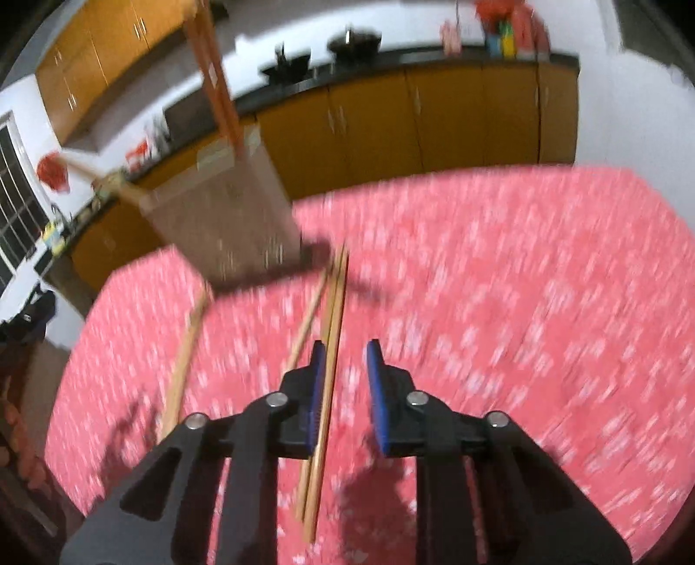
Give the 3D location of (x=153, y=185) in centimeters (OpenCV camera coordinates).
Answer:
(-118.9, -60.0, 124.2)

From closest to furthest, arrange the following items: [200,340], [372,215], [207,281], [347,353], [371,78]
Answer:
[347,353]
[200,340]
[207,281]
[372,215]
[371,78]

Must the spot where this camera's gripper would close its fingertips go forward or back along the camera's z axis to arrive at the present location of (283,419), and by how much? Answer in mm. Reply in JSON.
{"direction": "back", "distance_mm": 56}

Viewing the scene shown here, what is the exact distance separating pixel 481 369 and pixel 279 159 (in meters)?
1.371

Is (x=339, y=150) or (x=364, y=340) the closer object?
(x=364, y=340)

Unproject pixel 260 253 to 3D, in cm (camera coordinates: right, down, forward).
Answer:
(-8.6, -3.0, 25.7)

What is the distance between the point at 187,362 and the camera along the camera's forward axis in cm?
23.7

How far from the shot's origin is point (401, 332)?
8.02 inches

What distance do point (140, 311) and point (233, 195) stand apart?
0.963 feet

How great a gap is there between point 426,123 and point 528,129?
661 mm

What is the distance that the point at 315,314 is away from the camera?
0.240m

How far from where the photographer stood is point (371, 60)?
1.088 metres

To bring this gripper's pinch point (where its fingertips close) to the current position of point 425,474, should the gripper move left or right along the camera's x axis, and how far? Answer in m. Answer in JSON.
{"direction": "right", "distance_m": 0.018}

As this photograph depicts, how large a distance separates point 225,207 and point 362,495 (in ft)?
0.807

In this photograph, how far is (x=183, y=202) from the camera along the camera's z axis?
0.198 meters

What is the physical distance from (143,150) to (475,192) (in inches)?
91.70

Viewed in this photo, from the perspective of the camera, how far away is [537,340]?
16.2cm

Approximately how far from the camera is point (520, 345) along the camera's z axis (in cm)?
16.5

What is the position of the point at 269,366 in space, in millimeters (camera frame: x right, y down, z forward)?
(-66, 71, 213)

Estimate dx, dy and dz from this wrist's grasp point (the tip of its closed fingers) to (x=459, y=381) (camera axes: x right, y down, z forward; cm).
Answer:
(7.7, 3.1, 3.5)

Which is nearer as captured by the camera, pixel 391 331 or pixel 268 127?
pixel 391 331

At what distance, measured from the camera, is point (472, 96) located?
3.299 feet

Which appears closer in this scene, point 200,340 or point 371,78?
point 200,340

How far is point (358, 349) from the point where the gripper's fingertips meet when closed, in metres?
0.077

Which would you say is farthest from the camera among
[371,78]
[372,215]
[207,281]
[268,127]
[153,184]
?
[153,184]

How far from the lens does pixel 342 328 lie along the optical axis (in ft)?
0.728

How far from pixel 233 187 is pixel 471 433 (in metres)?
0.224
